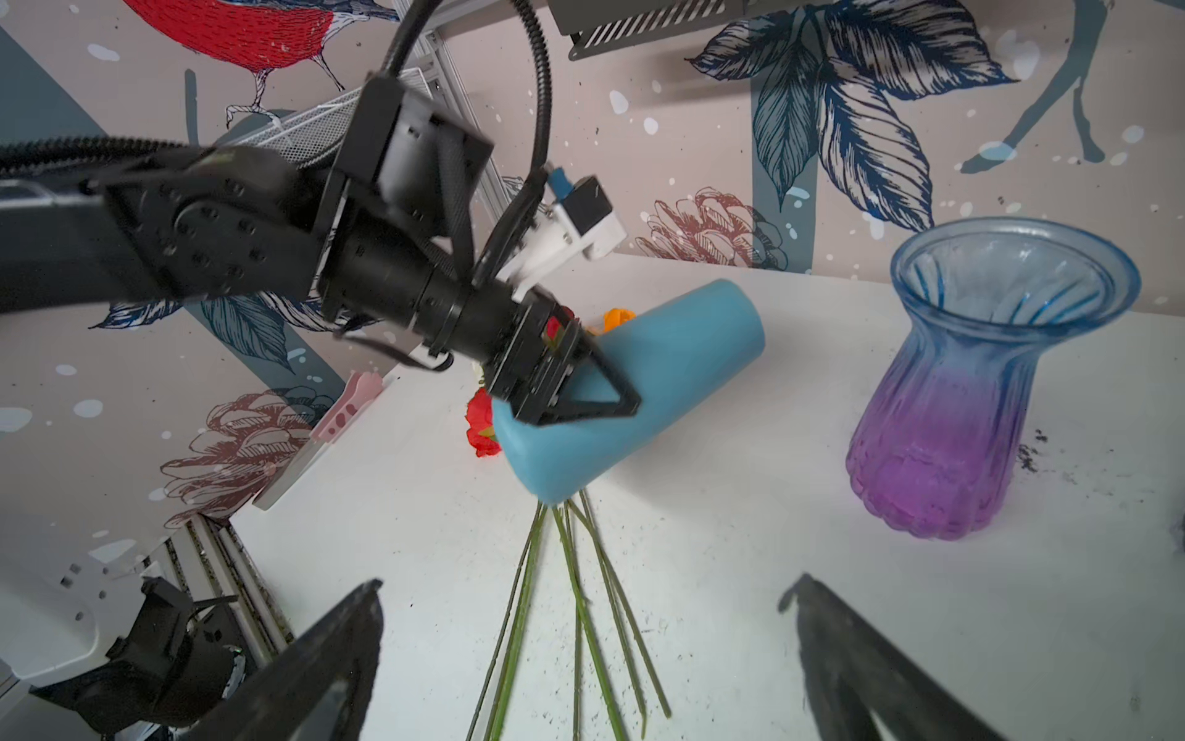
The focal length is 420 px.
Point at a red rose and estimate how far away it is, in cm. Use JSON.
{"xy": [479, 415], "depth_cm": 53.1}
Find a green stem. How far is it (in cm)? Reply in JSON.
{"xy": [586, 621], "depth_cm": 37.3}
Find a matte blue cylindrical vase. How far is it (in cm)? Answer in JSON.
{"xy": [689, 343], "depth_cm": 32.0}
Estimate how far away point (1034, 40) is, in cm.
37.0
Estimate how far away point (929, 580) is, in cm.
32.4
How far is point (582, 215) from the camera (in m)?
0.274
